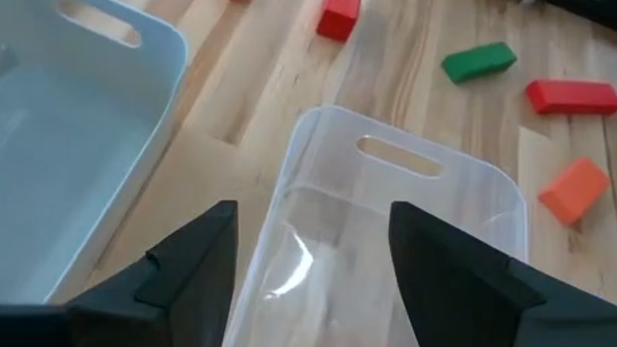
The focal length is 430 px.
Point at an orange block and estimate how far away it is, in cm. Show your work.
Pixel: (574, 191)
Opposite edges: (562, 175), (589, 204)
Size in the image = √((589 - 562)² + (204 - 175)²) = 40 px
Real size ≈ 3.0 cm
Distance = focal length · real size / size in the image = 430 · 3.0 / 40 = 32.2 cm
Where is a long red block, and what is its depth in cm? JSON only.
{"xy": [556, 96], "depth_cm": 39.6}
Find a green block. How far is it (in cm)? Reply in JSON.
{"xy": [482, 62], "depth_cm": 39.8}
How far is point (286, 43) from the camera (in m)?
0.373
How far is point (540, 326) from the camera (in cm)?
5.6
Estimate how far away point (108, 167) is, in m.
0.281
